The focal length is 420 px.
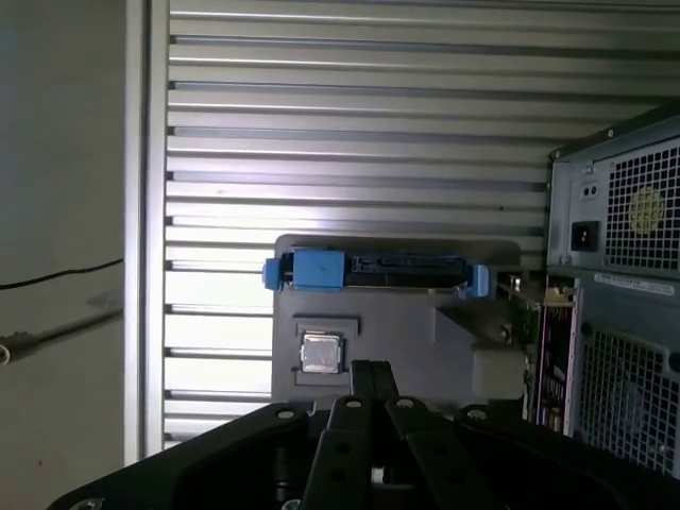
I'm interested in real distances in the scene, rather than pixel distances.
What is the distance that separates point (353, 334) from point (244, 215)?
14.2 centimetres

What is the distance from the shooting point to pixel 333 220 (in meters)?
0.373

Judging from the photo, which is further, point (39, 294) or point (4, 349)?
point (39, 294)

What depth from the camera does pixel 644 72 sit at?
36.6 centimetres

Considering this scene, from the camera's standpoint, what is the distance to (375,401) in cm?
12.7

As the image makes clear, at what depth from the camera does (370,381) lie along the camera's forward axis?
0.143 m

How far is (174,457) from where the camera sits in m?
0.089

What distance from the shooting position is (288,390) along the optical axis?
0.370 metres

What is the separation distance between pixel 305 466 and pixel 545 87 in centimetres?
38.0

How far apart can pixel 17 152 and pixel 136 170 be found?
1.128 metres

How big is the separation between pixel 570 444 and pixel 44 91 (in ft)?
4.925

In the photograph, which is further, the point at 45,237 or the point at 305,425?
the point at 45,237

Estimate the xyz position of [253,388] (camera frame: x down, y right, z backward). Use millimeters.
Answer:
(116, -79, -380)

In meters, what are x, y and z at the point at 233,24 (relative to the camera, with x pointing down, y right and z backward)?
(-0.205, -0.094, -0.363)

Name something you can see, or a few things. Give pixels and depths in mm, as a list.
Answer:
- grey parts holder (446,340): 320 mm

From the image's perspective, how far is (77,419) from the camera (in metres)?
1.216

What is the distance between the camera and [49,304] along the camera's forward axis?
1199 mm

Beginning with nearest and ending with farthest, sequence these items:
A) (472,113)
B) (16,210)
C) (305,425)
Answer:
(305,425) < (472,113) < (16,210)
